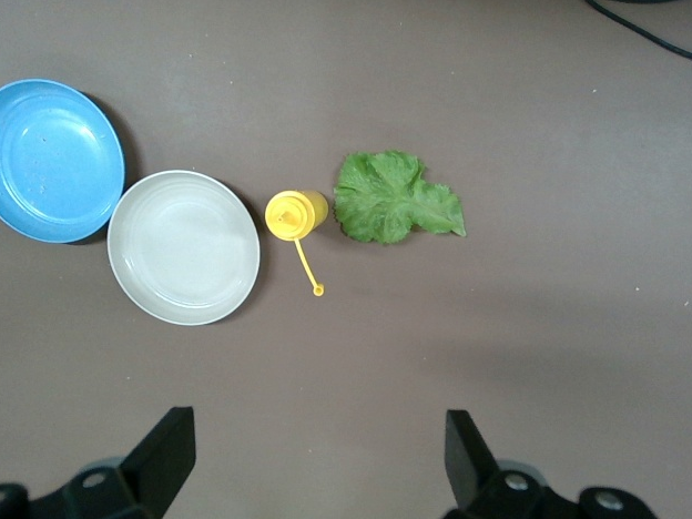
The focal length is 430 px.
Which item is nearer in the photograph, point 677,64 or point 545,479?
point 677,64

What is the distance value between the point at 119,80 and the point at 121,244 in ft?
0.670

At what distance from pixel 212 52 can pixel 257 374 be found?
1.366ft

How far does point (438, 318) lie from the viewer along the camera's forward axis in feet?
1.816

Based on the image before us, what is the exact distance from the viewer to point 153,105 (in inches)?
21.13

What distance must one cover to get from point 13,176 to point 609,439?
86.2 cm

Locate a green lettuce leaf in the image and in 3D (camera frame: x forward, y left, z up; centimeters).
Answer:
(393, 196), at (51.8, -5.7, 7.5)

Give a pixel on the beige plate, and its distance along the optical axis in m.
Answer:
(185,247), 0.558 m

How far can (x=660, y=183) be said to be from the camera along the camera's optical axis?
19.68 inches

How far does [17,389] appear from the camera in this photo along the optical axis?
24.78 inches

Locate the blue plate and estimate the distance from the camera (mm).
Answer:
(49, 160), 555 mm

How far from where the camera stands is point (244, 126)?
20.91 inches

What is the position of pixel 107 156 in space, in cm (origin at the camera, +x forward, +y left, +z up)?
(54.5, 30.2, 13.0)

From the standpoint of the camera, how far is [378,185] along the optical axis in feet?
1.688

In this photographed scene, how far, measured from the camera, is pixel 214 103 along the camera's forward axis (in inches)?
20.85

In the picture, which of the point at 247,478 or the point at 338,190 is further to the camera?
the point at 247,478

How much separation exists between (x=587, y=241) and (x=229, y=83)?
478 millimetres

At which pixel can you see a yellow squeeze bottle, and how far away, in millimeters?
[294, 215], 391 millimeters

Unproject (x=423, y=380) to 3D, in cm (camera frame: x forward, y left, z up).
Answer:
(57.2, -10.3, -16.3)

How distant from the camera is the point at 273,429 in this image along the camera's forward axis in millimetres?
606

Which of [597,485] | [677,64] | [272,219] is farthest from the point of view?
[597,485]
